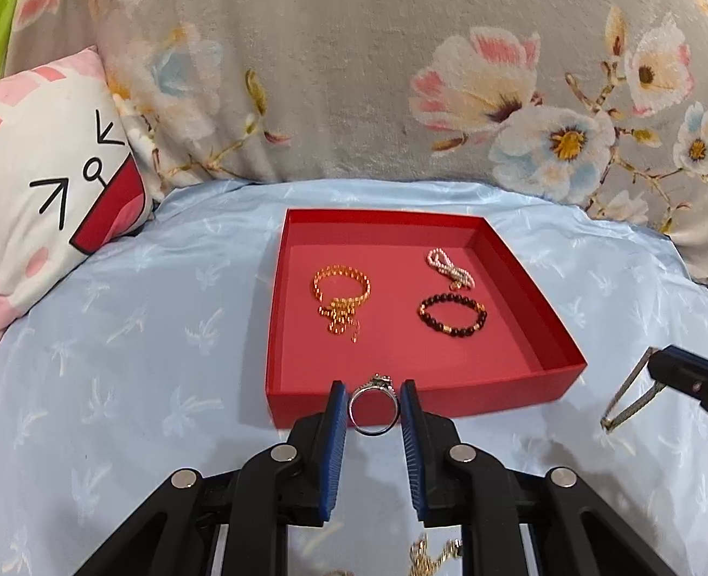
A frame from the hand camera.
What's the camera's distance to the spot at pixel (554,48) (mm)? 307 millimeters
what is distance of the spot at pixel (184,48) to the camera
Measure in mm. 337 millimeters
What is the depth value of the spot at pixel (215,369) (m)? 0.249 meters
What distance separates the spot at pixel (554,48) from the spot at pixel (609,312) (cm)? 36.8 centimeters
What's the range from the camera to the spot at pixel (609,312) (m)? 0.331 meters
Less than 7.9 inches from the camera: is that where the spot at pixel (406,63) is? nope
